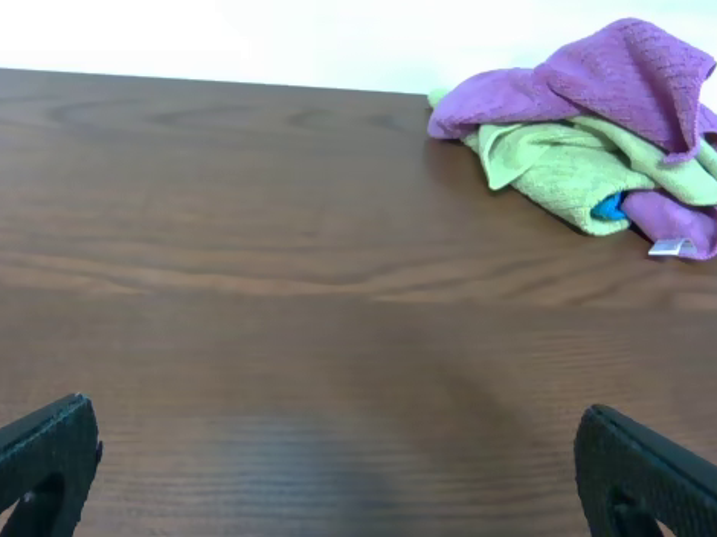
(1) If this picture were projected onto a screen, which side would the small white tag at (667, 247) be on for the audience in front: right or left?
Solution: right
(2) Splitting the image down the middle, would the left piece hold less or more of the yellow-green cloth at (575, 160) than the right piece?
Solution: less
